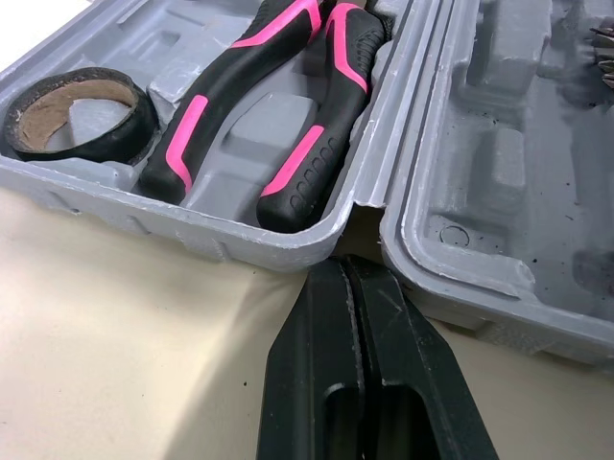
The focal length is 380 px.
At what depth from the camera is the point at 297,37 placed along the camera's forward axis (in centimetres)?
13.5

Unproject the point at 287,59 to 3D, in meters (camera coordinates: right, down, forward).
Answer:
(-0.008, -0.063, 0.137)

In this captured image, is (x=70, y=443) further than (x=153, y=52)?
No

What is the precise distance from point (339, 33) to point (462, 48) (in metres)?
0.04

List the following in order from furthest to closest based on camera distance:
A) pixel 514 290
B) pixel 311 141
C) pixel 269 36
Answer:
pixel 269 36 → pixel 311 141 → pixel 514 290

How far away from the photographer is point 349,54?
0.401ft

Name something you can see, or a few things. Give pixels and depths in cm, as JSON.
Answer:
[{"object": "black tape roll", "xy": [82, 116], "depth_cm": 12.0}]

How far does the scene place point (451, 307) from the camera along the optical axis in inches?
3.08

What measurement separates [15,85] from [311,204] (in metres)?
0.10

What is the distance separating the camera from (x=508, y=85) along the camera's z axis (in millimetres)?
126

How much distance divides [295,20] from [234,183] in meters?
0.07

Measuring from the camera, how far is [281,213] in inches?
3.60

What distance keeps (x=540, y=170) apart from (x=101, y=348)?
0.13 meters

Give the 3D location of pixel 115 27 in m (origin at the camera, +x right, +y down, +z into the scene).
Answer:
(-0.076, -0.081, 0.146)

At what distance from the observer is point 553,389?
85 millimetres

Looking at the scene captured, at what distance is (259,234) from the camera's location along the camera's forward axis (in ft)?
0.27

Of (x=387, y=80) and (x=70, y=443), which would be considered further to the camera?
(x=387, y=80)

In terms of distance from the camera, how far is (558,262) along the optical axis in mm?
96
